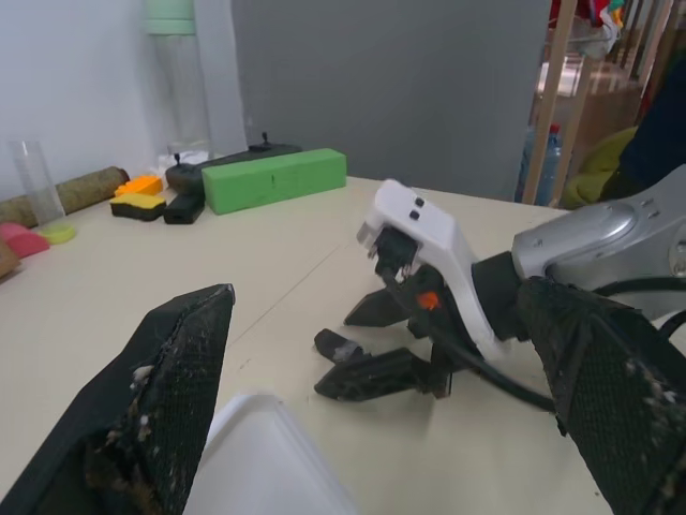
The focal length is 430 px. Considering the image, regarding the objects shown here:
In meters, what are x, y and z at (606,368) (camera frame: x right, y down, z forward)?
(0.044, 0.018, 0.070)

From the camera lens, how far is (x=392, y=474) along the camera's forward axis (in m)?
0.228

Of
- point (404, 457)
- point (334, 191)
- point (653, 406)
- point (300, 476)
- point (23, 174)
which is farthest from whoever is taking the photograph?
point (334, 191)

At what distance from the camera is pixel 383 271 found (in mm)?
214

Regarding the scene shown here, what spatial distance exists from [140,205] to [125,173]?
134mm

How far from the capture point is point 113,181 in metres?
0.628

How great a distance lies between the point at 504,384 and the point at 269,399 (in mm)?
122

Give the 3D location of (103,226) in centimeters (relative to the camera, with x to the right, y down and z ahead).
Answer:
(-31.2, -4.3, 54.7)

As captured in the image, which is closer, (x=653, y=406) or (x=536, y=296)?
(x=653, y=406)

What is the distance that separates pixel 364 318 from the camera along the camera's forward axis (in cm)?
33.6

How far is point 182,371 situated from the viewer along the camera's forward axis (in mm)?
71

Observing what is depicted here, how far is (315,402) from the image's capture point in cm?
27.1

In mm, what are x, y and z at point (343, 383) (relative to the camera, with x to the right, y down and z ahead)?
(1, 76, 259)

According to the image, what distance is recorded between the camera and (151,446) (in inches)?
2.37

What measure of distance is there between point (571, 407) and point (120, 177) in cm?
69.4

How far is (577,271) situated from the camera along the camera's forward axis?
0.660 feet

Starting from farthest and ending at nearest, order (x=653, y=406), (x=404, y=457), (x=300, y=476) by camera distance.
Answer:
(x=404, y=457) → (x=300, y=476) → (x=653, y=406)

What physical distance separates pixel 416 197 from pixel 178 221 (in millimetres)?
403

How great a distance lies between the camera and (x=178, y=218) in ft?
1.788

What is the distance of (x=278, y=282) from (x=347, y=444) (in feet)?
0.651

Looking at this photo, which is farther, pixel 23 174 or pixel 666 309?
pixel 23 174

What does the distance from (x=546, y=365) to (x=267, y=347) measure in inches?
10.23
